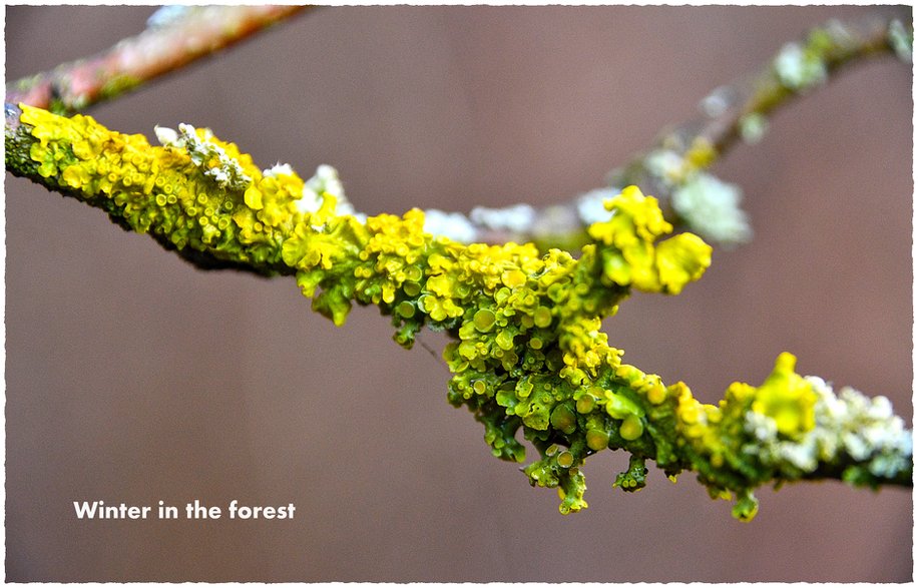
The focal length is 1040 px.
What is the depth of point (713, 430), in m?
0.100
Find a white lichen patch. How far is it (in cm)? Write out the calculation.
Position in the image: (836, 436)
Opposite edges: (744, 448), (910, 434)
Apparent size = √((910 − 744)² + (448 − 434)²) = 167 px
Physical size ≈ 1.5 cm
Depth = focal length × physical size ÷ apparent size = 1040 × 1.5 ÷ 167 = 9.3 cm
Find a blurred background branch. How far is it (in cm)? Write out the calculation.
Position in the image: (144, 55)
Opposite edges: (8, 101), (305, 7)
Apparent size = √((305 − 8)² + (101 − 7)²) = 312 px
Physical size ≈ 4.2 cm
Depth = focal length × physical size ÷ apparent size = 1040 × 4.2 ÷ 312 = 14.0 cm
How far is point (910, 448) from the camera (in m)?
0.093
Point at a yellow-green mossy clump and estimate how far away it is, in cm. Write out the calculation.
Position in the image: (484, 310)
Opposite edges: (21, 120), (905, 471)
Apparent size = √((905 − 21)² + (471 − 120)²) = 951 px
Physical size ≈ 10.2 cm
Depth = focal length × physical size ÷ apparent size = 1040 × 10.2 ÷ 951 = 11.2 cm
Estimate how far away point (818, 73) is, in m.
0.189
